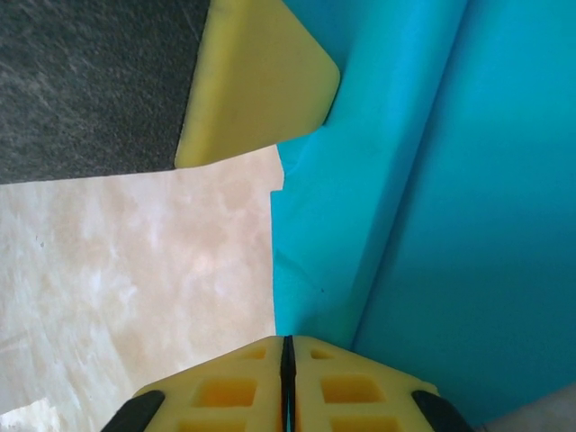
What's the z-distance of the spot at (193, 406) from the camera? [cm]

6.0

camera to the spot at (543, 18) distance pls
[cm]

5.9

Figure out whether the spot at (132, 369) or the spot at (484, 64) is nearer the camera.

spot at (484, 64)

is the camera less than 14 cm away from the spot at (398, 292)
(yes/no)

yes

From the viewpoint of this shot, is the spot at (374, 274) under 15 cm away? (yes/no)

yes

